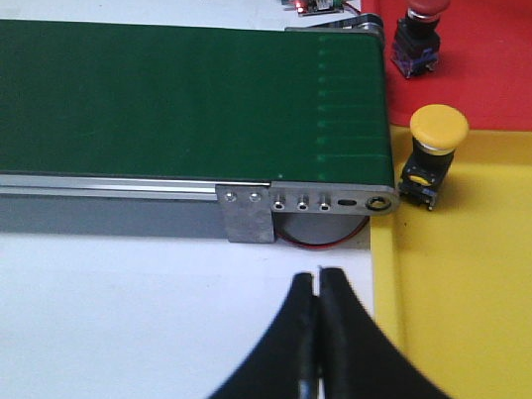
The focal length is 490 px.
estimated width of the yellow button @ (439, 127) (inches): 1.4
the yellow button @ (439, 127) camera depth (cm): 31.7
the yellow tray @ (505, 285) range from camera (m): 0.334
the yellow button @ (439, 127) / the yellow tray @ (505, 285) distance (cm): 11.8
